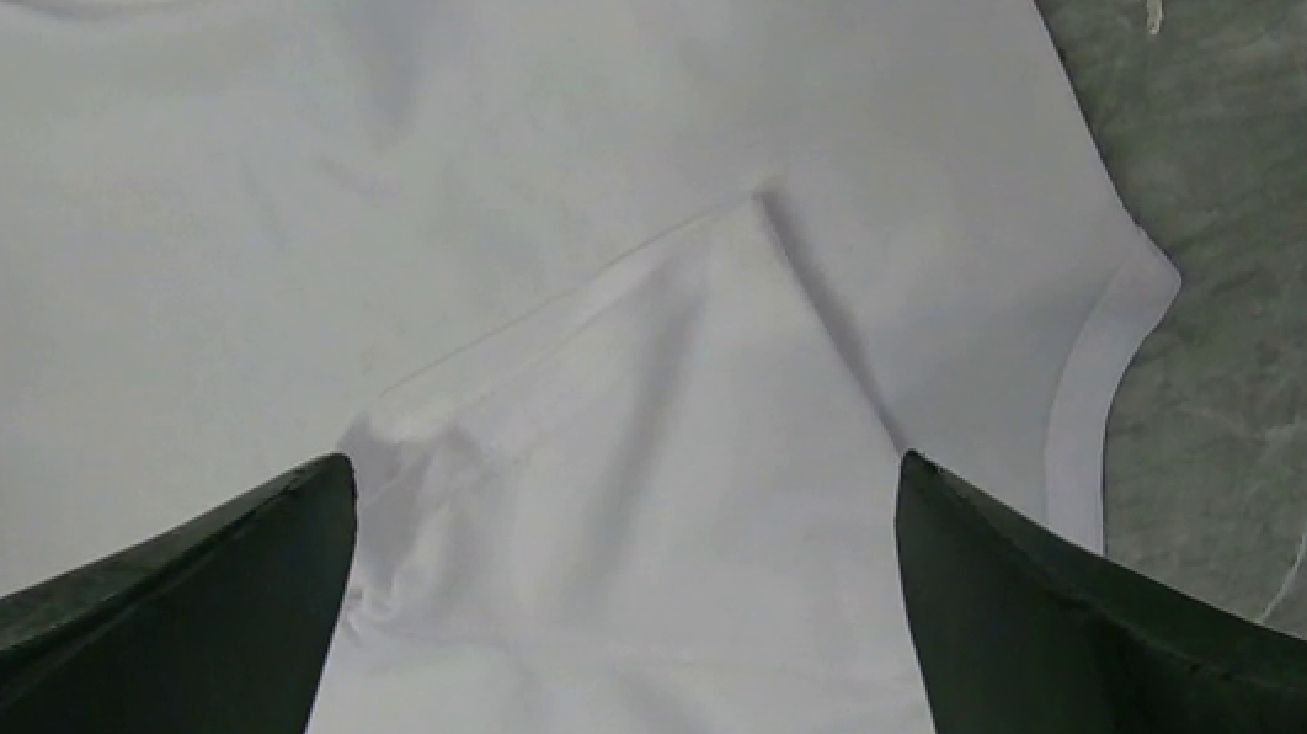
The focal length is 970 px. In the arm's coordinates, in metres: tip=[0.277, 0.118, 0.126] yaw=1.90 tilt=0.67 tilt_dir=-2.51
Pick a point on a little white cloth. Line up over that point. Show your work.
Little white cloth: pixel (621, 700)
Going straight down, the gripper lands at: (741, 331)
Gap right in the picture ≈ -0.035 m
Gap up in the picture ≈ -0.117 m
Picture right, in the arm's axes = (cos(yaw), sin(yaw)) = (cos(1.90), sin(1.90)) = (-0.323, 0.946)
Picture up, in the arm's axes = (-sin(yaw), cos(yaw)) = (-0.946, -0.323)
Move = gap right * picture right + gap up * picture up = -0.035 * (-0.323, 0.946) + (-0.117) * (-0.946, -0.323) = (0.122, 0.005) m
Goal = tip + move = (0.277, 0.118) + (0.122, 0.005) = (0.399, 0.123) m
Length of the move = sqrt(0.122^2 + 0.005^2) = 0.122 m
Lined up already (within 0.02 m)? 0.122 >= 0.02, so no
